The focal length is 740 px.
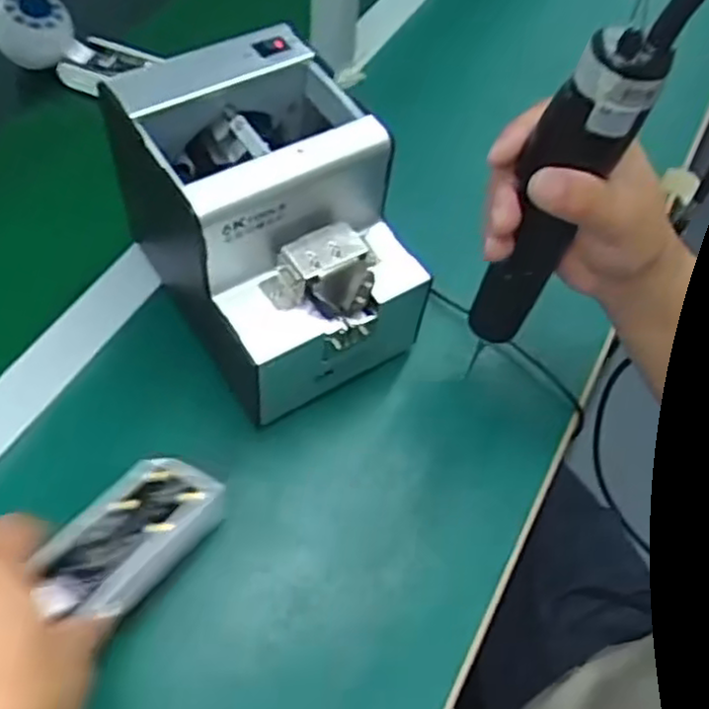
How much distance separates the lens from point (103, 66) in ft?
2.07

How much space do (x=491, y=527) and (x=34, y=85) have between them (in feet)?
1.74

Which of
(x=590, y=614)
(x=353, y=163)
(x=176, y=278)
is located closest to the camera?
(x=353, y=163)

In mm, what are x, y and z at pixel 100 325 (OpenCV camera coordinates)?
(-175, -20, 508)

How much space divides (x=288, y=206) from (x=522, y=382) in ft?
0.70

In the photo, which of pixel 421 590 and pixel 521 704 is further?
pixel 521 704

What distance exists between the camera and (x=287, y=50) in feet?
1.47

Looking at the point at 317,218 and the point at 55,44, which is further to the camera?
the point at 55,44

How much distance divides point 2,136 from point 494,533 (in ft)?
1.73

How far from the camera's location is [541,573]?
61.5 cm

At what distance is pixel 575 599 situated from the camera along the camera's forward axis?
599 mm

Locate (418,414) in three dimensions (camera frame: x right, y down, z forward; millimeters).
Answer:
(43, 40, 496)

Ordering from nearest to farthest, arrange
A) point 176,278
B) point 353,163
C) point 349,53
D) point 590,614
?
point 353,163
point 176,278
point 590,614
point 349,53

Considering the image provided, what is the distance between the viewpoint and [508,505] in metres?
0.46

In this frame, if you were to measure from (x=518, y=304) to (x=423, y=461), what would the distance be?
119 millimetres

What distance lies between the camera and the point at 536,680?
0.56 meters

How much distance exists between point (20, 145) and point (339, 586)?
47.5cm

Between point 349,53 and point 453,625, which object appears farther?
point 349,53

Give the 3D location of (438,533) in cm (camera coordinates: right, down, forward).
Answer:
(5.1, 10.9, 45.0)

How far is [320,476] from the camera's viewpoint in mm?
458

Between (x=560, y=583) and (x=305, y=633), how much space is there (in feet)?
0.91

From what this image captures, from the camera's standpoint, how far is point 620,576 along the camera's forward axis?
0.63 metres

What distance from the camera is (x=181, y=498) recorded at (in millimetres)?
407
